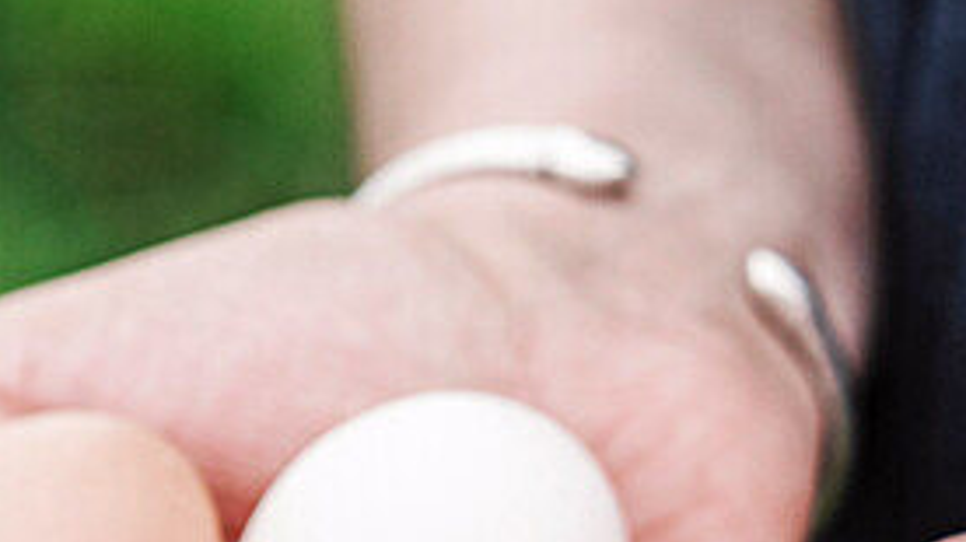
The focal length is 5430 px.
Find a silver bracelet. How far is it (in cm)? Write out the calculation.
Position in the image: (621, 176)
Endpoints: (446, 131), (859, 393)
Size in the image = sqrt((859 - 446)^2 + (393 - 131)^2) = 489 px
Real size ≈ 6.0 cm
Distance from the camera = focal length * real size / size in the image = 5430 * 6.0 / 489 = 66.6 cm
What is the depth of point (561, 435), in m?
0.657
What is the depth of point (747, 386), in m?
0.668
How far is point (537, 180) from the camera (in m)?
0.676
